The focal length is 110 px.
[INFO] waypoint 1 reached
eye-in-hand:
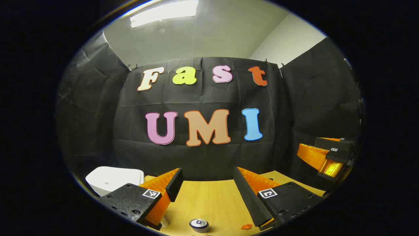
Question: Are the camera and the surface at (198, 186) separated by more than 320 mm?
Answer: yes

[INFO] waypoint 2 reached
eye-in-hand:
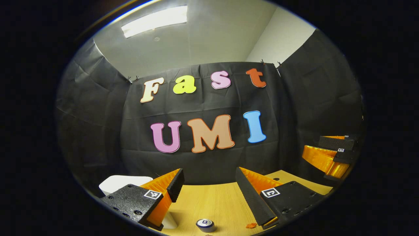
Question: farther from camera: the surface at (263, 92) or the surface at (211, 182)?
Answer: the surface at (263, 92)

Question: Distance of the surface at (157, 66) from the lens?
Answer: about 1928 mm

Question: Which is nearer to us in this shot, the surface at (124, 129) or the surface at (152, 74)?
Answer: the surface at (124, 129)

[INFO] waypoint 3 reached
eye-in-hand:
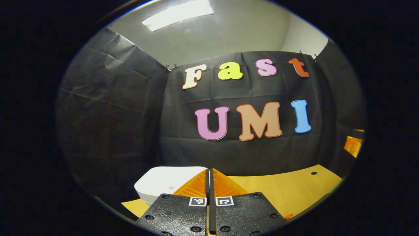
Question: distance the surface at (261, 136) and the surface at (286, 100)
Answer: about 369 mm

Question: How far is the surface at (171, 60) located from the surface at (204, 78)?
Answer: about 1802 mm

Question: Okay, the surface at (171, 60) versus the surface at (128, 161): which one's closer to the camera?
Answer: the surface at (128, 161)

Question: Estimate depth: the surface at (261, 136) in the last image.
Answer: about 686 mm

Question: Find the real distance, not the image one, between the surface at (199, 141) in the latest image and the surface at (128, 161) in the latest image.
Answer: about 631 mm

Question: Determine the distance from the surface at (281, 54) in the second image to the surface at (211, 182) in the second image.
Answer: about 1720 mm

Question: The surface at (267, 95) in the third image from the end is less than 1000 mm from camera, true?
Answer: yes

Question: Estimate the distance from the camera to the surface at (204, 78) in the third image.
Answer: about 945 mm

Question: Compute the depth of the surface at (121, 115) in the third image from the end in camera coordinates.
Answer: about 744 mm

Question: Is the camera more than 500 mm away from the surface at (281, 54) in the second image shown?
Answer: yes

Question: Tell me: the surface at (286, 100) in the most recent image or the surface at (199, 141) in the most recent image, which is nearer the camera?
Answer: the surface at (286, 100) in the most recent image

